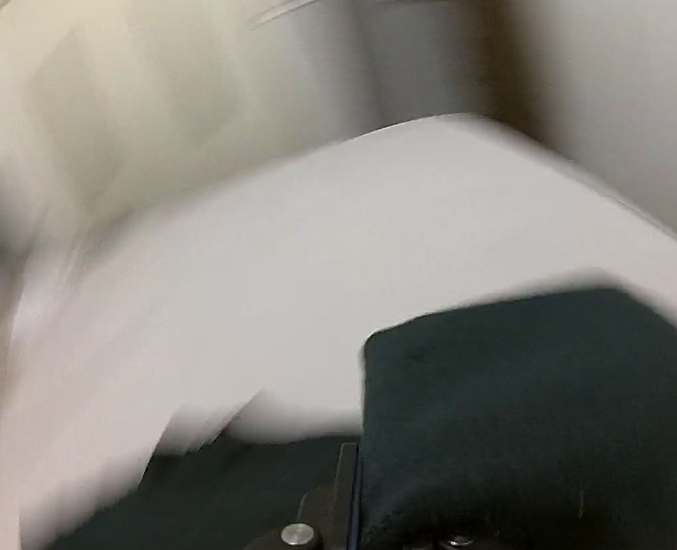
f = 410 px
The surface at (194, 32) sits 1.83m from the camera.
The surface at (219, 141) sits 2.13m from the camera.
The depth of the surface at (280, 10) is 2.17m.
